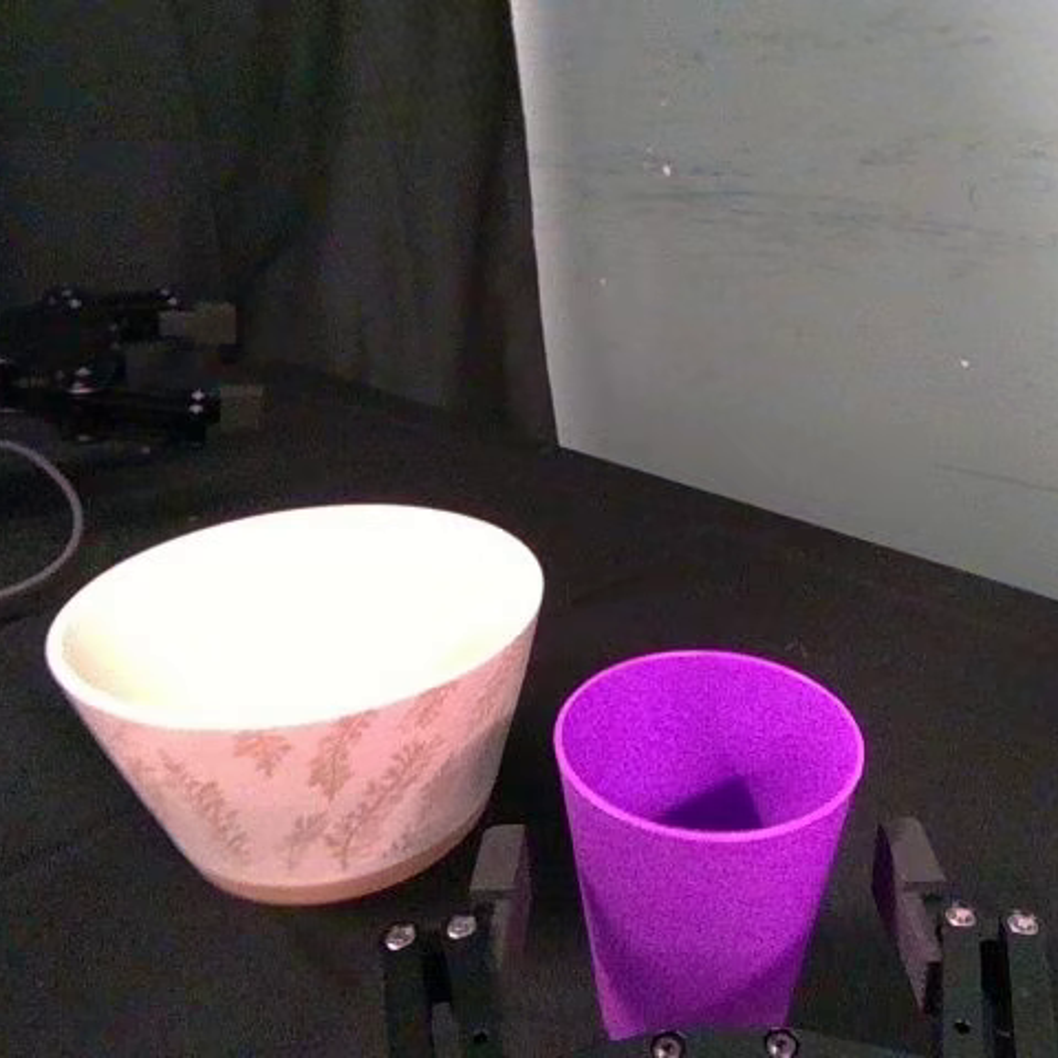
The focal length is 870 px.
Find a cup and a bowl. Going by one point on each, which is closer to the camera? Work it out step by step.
Cup: pixel (710, 761), depth ≈ 21.4 cm
Bowl: pixel (298, 677), depth ≈ 30.2 cm
Comparison: 21.4 < 30.2
Answer: cup
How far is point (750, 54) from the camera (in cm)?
74.4
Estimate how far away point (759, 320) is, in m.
0.818
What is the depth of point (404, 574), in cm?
30.6
